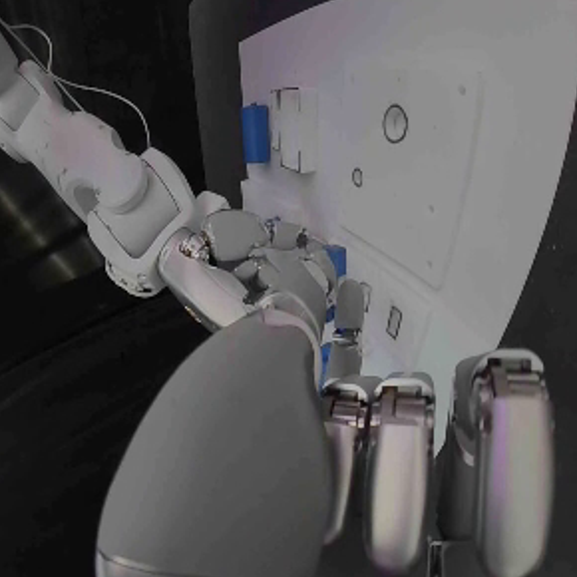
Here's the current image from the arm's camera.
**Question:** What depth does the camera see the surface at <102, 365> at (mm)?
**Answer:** ~880 mm

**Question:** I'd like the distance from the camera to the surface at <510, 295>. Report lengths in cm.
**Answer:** ~12.4 cm

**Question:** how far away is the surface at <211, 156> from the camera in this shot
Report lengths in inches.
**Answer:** ~22.1 in

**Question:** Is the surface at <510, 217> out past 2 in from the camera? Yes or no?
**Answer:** Yes

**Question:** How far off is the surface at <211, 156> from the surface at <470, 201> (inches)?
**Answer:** ~21.2 in

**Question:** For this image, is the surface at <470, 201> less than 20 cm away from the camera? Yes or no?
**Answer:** Yes

